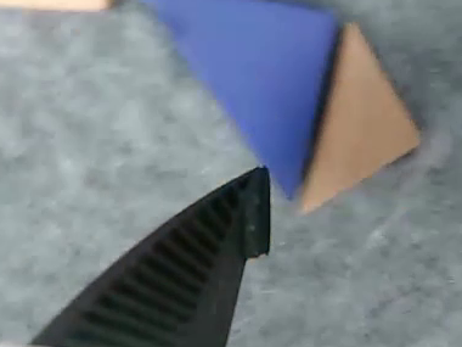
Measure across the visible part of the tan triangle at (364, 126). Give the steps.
Actual size: about 2.4 cm
Edge pixels: (322, 115), (420, 141)
Apparent size = sqrt((420 - 322)^2 + (141 - 115)^2) = 101 px
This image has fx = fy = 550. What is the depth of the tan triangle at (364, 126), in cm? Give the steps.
Depth = focal length * actual size / apparent size = 550 * 2.4 / 101 = 13.1 cm
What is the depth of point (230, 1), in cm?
12.4
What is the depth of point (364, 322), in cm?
15.7
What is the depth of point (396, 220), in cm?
14.8
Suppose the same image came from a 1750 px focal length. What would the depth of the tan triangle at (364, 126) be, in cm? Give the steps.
Depth = focal length * actual size / apparent size = 1750 * 2.4 / 101 = 41.6 cm
